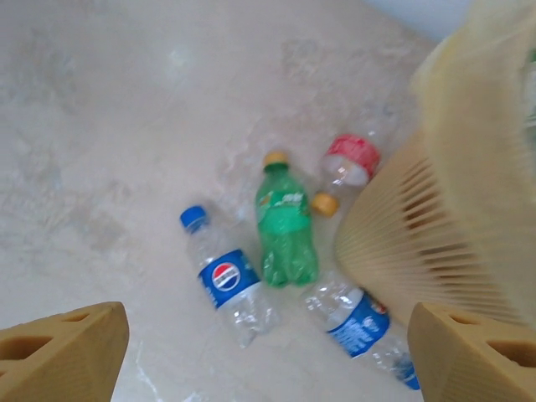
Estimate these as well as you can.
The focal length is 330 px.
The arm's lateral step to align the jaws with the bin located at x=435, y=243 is 9.5cm to the right.
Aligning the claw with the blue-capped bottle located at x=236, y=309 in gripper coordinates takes 3.2cm to the left and 16.9cm down.
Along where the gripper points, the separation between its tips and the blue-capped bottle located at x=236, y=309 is 17.0cm.
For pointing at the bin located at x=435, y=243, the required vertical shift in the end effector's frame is down.
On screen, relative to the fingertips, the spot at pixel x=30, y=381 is lower.
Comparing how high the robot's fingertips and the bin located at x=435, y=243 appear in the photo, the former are lower.
